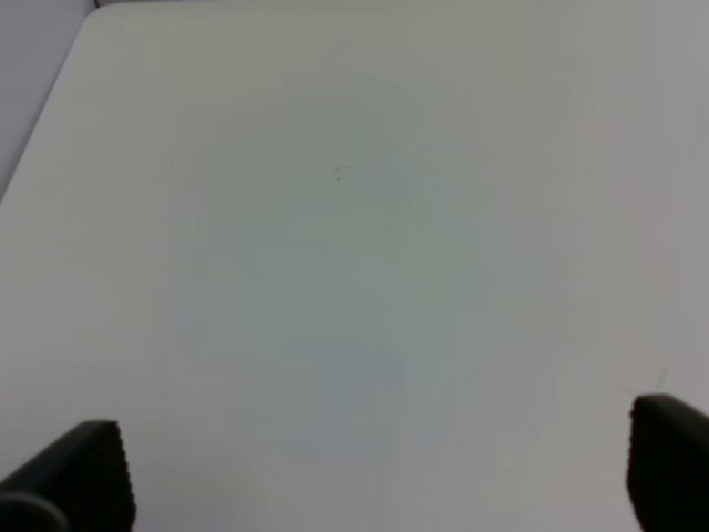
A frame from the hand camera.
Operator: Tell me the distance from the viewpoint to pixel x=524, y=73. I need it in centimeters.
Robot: ~49.1 cm.
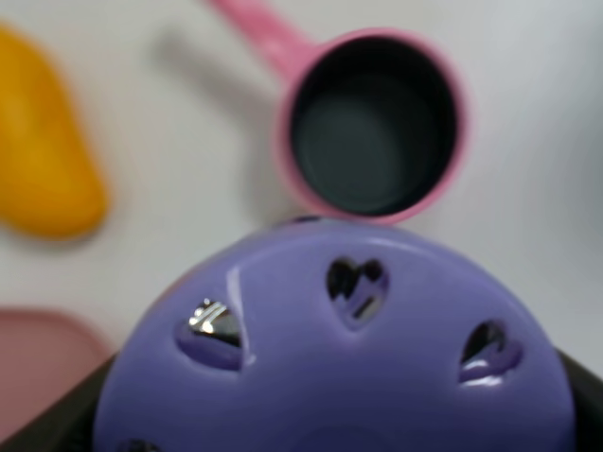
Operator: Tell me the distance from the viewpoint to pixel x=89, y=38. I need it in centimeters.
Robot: ~31.6 cm.
